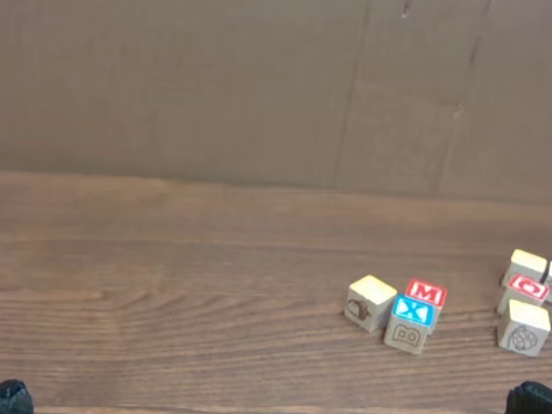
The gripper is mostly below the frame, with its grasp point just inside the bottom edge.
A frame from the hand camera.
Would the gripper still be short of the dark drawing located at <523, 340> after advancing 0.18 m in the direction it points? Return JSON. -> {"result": true}
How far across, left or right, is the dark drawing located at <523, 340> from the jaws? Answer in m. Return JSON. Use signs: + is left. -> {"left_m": -0.208}
